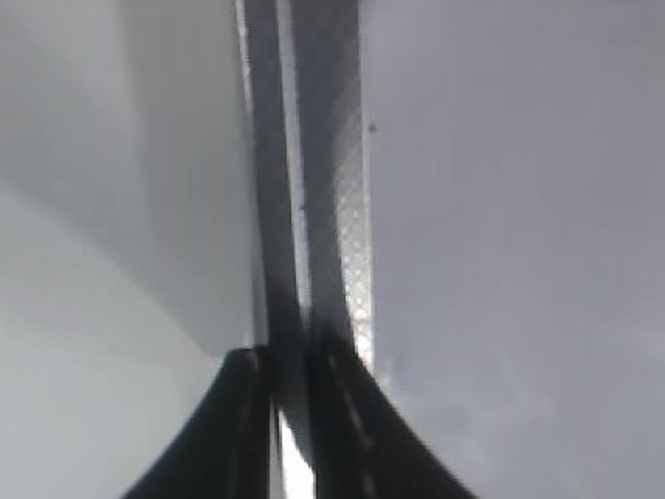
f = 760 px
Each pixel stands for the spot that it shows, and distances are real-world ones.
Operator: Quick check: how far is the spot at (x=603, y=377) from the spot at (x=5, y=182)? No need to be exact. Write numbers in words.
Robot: twelve centimetres
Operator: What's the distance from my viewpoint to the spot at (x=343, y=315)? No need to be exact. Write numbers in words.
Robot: thirteen centimetres
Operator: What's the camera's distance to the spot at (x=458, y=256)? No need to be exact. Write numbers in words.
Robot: fourteen centimetres
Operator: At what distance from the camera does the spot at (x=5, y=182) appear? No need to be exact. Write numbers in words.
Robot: twelve centimetres
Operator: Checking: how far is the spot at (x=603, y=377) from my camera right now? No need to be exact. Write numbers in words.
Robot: sixteen centimetres
